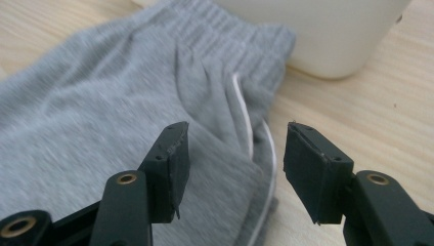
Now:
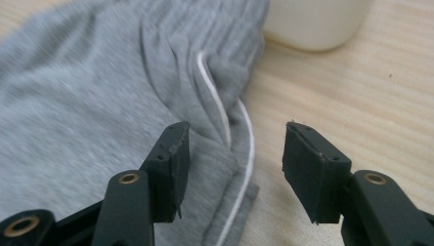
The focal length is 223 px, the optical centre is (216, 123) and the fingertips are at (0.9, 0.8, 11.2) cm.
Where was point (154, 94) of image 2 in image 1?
[181, 107]
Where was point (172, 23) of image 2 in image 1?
[205, 48]
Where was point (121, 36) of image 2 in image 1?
[158, 57]
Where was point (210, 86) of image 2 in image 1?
[241, 101]
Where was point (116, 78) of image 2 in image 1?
[148, 92]
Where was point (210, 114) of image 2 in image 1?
[236, 125]
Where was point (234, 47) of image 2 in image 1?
[264, 74]
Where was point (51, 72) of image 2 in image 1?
[90, 84]
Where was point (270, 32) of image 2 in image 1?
[290, 59]
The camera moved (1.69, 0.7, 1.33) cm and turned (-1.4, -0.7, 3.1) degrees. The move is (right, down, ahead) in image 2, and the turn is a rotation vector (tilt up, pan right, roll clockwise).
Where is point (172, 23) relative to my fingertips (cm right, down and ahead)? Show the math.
In image 1: (205, 48)
Lens distortion: small
Without the rotation = (205, 48) rotated by (1.4, 0.7, -3.1) degrees = (203, 43)
Parallax in x = 203 - 172 = 31 px
Pixels from centre = 203 - 216 = -13 px
Depth = (focal length * move right - pixels from centre * move ahead) / parallax = (223 * 1.69 - (-13) * 1.33) / 31 = (376.87 - (-17.29)) / 31 = 394.16 / 31 = 12.7 cm
Right of the camera = (x - centre x) * depth / focal length = (172 - 216) * 12.7 / 223 = -2.5 cm
Down from the camera = (y - centre y) * depth / focal length = (23 - 123) * 12.7 / 223 = -5.7 cm
Offset = (right, down, depth) - fingertips = (-2.5, -5.7, 12.7) - (0.9, 0.8, 11.2) = (-3.4, -6.5, 1.5) cm
Between the fingers? no
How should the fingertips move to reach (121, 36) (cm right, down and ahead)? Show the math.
In image 1: (158, 57)
Lens distortion: small
Without the rotation = (158, 57) rotated by (1.4, 0.7, -3.1) degrees = (157, 54)
Parallax in x = 157 - 121 = 36 px
Pixels from centre = 157 - 216 = -59 px
Depth = (focal length * move right - pixels from centre * move ahead) / parallax = (223 * 1.69 - (-59) * 1.33) / 36 = (376.87 - (-78.47)) / 36 = 455.34 / 36 = 12.6 cm
Right of the camera = (x - centre x) * depth / focal length = (121 - 216) * 12.6 / 223 = -5.4 cm
Down from the camera = (y - centre y) * depth / focal length = (36 - 123) * 12.6 / 223 = -4.9 cm
Offset = (right, down, depth) - fingertips = (-5.4, -4.9, 12.6) - (0.9, 0.8, 11.2) = (-6.3, -5.7, 1.4) cm
Between the fingers? no
